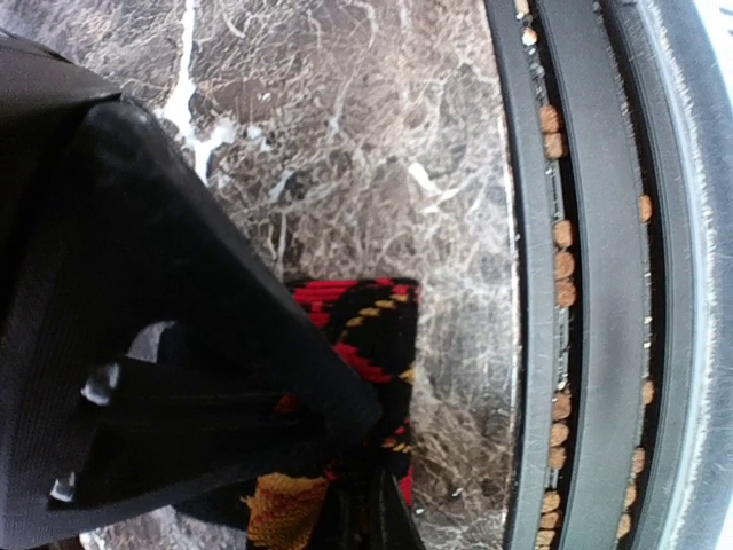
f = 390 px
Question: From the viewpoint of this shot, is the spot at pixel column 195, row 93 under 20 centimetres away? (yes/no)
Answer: yes

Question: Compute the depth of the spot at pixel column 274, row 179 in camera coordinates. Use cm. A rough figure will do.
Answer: 12 centimetres

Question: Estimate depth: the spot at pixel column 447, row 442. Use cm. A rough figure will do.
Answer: 11 centimetres

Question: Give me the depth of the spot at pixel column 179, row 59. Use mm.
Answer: 129 millimetres

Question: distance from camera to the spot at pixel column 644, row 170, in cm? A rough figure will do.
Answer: 10 centimetres

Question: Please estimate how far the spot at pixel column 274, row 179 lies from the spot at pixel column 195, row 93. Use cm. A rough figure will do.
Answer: 5 centimetres

